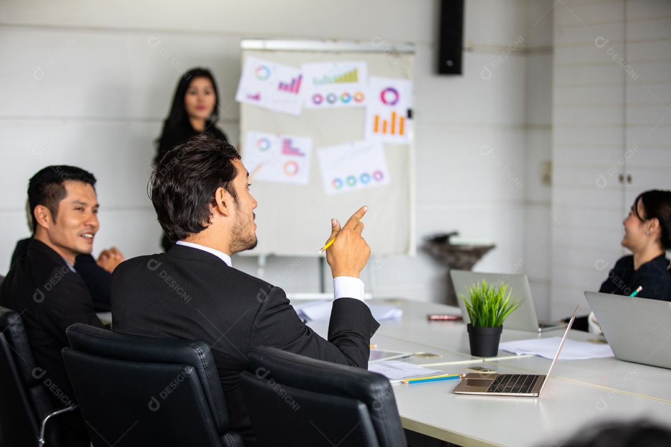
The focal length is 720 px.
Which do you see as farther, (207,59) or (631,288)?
(207,59)

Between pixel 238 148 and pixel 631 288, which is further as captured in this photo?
pixel 238 148

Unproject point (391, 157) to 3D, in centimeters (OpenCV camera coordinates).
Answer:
(39, -46, 504)

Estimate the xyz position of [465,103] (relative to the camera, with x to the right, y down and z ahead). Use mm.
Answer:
(1048, -963, 5816)

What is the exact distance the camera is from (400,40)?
556cm

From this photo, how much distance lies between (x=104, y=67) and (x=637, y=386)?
4.01 meters

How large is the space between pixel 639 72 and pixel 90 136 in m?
3.75

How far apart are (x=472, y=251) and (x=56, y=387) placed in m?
3.72

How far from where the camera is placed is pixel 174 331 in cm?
167

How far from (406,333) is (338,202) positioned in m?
2.29

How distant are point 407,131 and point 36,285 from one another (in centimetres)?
315

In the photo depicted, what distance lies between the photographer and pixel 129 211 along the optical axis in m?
4.96

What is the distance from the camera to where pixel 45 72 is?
4.73 m

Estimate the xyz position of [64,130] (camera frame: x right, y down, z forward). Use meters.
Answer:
(-1.80, -0.62, 4.80)

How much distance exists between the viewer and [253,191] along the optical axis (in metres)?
4.84

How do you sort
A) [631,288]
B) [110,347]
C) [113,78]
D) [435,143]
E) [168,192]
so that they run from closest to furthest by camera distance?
[110,347], [168,192], [631,288], [113,78], [435,143]

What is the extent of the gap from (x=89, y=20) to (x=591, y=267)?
3.92m

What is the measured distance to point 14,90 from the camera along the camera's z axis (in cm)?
469

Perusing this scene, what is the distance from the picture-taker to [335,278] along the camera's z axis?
1.89 m

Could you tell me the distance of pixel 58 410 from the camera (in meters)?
2.20

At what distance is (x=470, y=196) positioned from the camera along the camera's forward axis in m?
5.89

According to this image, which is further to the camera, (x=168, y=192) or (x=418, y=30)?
(x=418, y=30)

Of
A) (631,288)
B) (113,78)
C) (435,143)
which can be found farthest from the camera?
(435,143)
